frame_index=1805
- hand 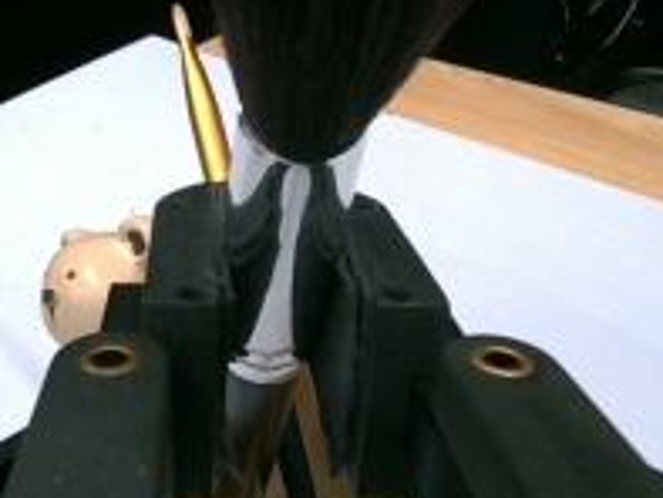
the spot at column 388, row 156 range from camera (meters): 0.348
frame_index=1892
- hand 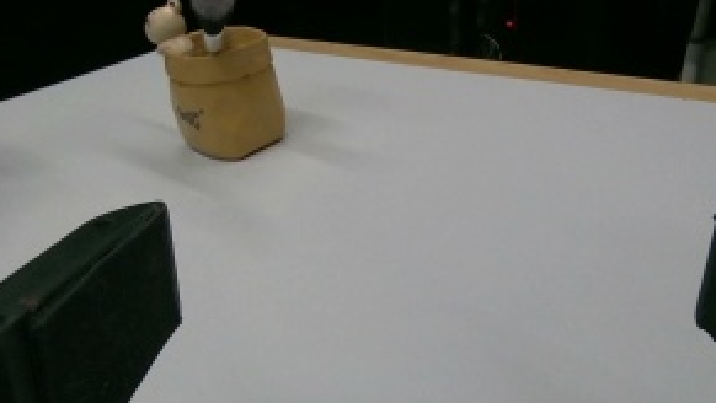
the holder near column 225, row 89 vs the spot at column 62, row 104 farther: spot at column 62, row 104
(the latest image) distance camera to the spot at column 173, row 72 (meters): 0.367
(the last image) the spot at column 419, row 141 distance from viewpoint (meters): 0.378
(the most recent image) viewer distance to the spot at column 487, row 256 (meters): 0.257
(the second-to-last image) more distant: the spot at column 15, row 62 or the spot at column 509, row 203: spot at column 15, row 62
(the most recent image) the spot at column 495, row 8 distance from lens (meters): 2.006
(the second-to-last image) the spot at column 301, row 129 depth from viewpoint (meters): 0.075
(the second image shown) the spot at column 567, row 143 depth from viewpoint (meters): 0.349
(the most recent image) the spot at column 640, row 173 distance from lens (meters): 0.304
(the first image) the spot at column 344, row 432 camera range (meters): 0.086
